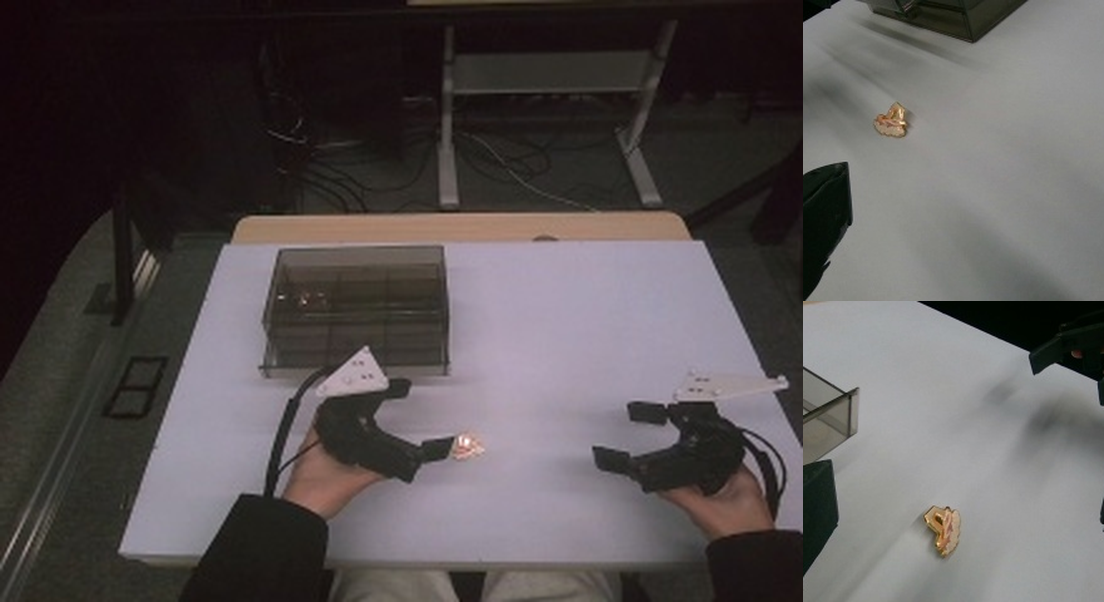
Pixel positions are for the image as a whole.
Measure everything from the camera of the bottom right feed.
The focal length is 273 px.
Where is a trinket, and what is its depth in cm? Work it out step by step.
Position in the image: (945, 531)
Endpoints: (937, 506), (954, 547)
Size in pixels = √((954 - 937)² + (547 - 506)²) = 44 px
Actual size ≈ 3.0 cm
Distance from the camera = focal length × actual size / size in pixels = 273 × 3.0 / 44 = 18.6 cm
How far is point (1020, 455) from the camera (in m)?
0.278
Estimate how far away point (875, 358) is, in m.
0.352
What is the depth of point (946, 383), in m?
0.347
